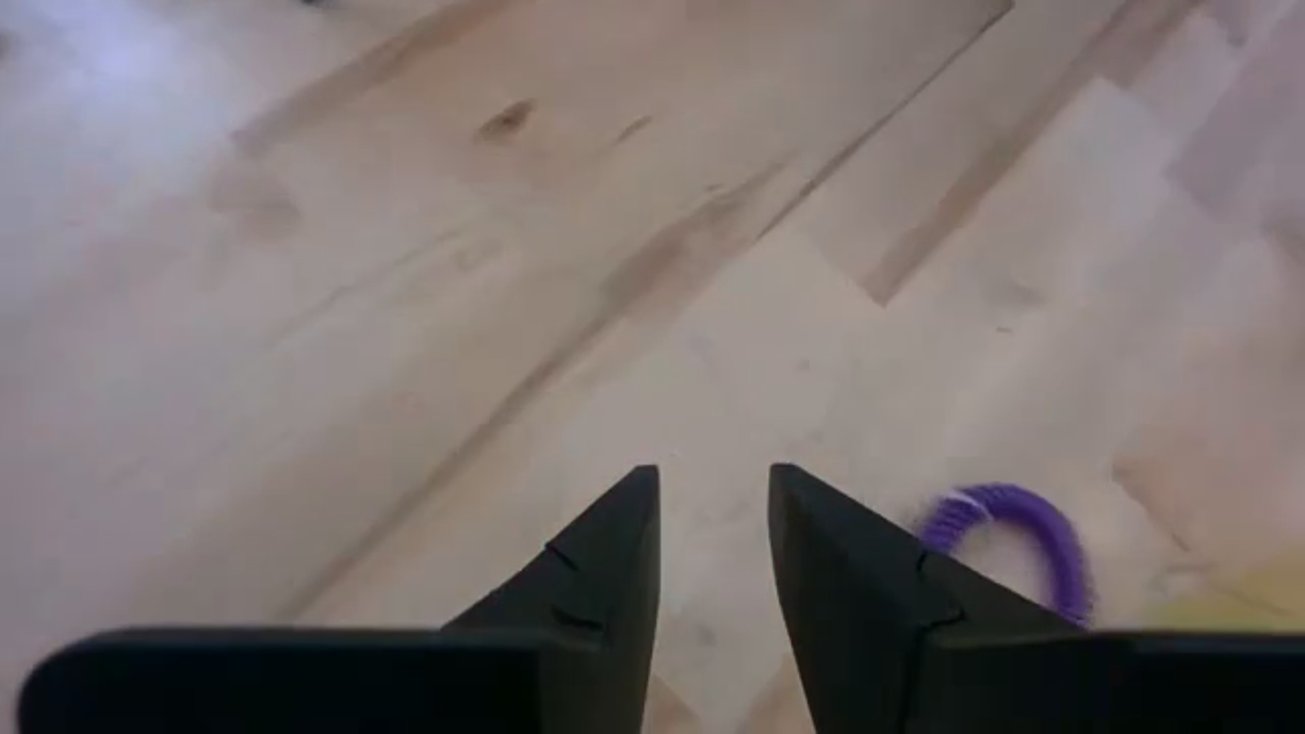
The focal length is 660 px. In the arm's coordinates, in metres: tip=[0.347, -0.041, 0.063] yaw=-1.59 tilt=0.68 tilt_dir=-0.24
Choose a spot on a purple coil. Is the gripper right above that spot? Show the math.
Purple coil: at (1004, 502)
Going straight down, the gripper lands at: (647, 527)
Error right in the image ≈ 0.109 m
Error up in the image ≈ 0.008 m
Image right, in the arm's axes = (cos(yaw), sin(yaw)) = (cos(-1.59), sin(-1.59)) = (-0.019, -1.000)
Image up, in the arm's axes = (-sin(yaw), cos(yaw)) = (1.000, -0.019)
Move = error right × image right + error up × image up = 0.109 × (-0.019, -1.000) + 0.008 × (1.000, -0.019) = (0.006, -0.109) m
Target = tip + move = (0.347, -0.041) + (0.006, -0.109) = (0.353, -0.150) m
Distance to move = √(0.006² + (-0.109)²) = 0.109 m
Lined up (within 0.02 m)? 0.109 ≥ 0.02, so no
